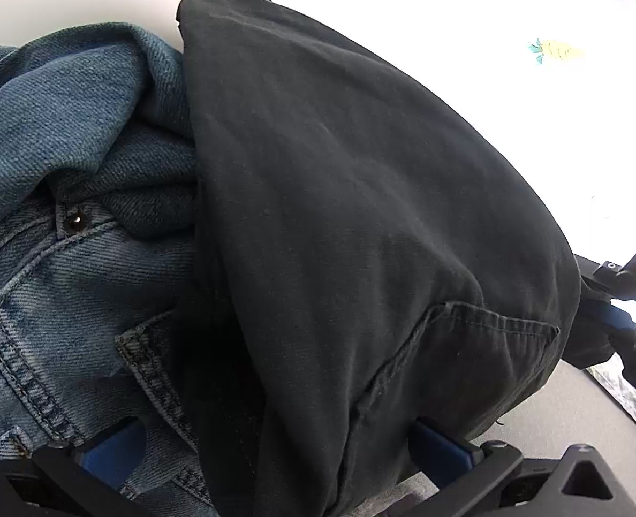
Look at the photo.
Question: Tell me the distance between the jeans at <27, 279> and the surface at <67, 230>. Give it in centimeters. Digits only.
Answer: 2.3

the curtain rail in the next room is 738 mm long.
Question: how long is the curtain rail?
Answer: the curtain rail is 738 mm long.

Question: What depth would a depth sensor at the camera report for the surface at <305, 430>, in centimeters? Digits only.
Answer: 9.2

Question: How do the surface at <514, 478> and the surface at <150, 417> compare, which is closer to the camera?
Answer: surface at <514, 478>

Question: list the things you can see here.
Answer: black garment, blue denim clothing, gripper fingers, pineapple picture, white surface

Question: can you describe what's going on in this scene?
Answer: a dark piece of clothing with a stitched pocket is bunched up in front of the camera, next to some blue denim. gripper fingers with blue pads show along the bottom, and there's a bright white surface behind with a small pineapple picture on it.

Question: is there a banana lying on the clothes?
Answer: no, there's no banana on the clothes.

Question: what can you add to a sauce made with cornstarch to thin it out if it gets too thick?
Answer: a splash of water or stock

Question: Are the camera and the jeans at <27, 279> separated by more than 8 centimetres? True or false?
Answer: True.

